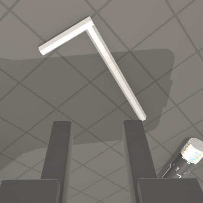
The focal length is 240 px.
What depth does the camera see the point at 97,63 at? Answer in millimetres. In camera coordinates, the point at 97,63 has a depth of 126 millimeters.
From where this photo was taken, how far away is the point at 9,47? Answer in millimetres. The point at 9,47 is at a depth of 112 millimeters.
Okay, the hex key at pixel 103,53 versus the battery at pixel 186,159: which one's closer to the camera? Between the hex key at pixel 103,53 and the battery at pixel 186,159, the lens is nearest to the hex key.
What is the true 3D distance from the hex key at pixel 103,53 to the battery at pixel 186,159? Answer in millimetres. The real-world distance between the hex key at pixel 103,53 and the battery at pixel 186,159 is approximately 109 millimeters.
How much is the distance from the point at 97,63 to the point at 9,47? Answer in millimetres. The estimated distance from the point at 9,47 to the point at 97,63 is 45 millimeters.
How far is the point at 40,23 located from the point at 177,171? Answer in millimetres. distance from the point at 40,23 to the point at 177,171 is roughly 147 millimeters
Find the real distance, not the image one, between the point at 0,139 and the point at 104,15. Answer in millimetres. distance from the point at 0,139 to the point at 104,15 is roughly 101 millimeters
